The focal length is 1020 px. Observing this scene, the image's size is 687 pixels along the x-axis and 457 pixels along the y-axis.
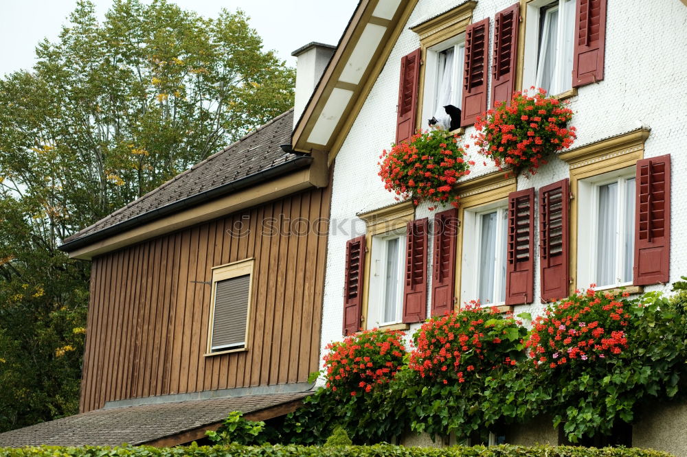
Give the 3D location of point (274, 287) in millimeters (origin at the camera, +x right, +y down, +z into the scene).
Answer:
(-1155, 982, 17016)

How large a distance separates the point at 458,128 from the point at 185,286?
7.11 m

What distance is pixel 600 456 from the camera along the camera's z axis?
9.66 m

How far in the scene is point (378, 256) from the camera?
1552cm

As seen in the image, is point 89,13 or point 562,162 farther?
point 89,13

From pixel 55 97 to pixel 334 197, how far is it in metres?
23.9

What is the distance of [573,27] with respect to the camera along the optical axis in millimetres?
12984

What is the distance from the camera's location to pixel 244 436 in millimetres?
14320

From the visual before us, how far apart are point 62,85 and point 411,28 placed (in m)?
25.3

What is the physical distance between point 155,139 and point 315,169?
2017 centimetres

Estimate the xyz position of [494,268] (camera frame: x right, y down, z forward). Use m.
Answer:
(1.99, 0.53, 13.38)

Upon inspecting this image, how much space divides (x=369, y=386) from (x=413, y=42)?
17.7 ft

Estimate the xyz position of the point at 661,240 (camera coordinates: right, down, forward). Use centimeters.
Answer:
(338, 13, 1081)

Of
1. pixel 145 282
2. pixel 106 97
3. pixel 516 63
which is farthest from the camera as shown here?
pixel 106 97

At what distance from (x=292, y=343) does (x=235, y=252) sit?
250 cm

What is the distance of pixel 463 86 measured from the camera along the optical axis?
47.2 ft

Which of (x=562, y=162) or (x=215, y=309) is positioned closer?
(x=562, y=162)

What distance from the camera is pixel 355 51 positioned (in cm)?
1596

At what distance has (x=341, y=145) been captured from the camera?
16.6 meters

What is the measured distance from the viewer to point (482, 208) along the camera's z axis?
540 inches

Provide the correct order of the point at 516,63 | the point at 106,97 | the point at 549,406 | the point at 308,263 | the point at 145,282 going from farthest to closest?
the point at 106,97 > the point at 145,282 > the point at 308,263 > the point at 516,63 > the point at 549,406

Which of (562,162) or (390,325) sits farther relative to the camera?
(390,325)

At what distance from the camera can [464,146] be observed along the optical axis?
46.1 ft
